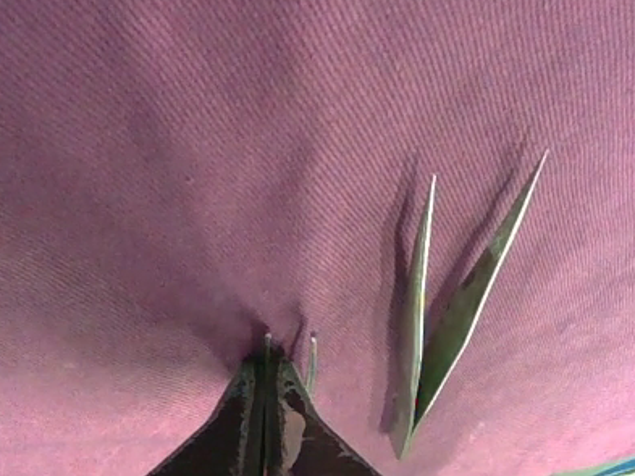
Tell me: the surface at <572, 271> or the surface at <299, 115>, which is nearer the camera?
the surface at <299, 115>
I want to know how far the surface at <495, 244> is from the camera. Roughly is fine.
13 centimetres
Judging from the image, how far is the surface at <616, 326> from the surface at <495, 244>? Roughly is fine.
8 centimetres
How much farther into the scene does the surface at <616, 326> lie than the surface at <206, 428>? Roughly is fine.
9 centimetres
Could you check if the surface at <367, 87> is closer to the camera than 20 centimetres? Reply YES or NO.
YES
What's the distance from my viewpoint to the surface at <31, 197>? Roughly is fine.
8 centimetres
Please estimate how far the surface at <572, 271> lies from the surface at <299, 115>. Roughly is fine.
9 centimetres
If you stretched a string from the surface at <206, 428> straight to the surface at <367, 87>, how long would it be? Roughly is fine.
5 centimetres
